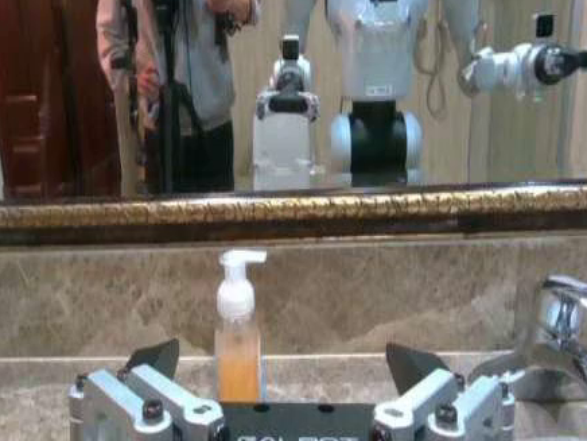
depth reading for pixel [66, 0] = 129.6 centimetres.
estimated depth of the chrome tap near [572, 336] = 36.1 centimetres.
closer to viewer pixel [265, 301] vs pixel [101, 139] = Pixel [265, 301].
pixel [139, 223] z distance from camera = 42.0 centimetres.
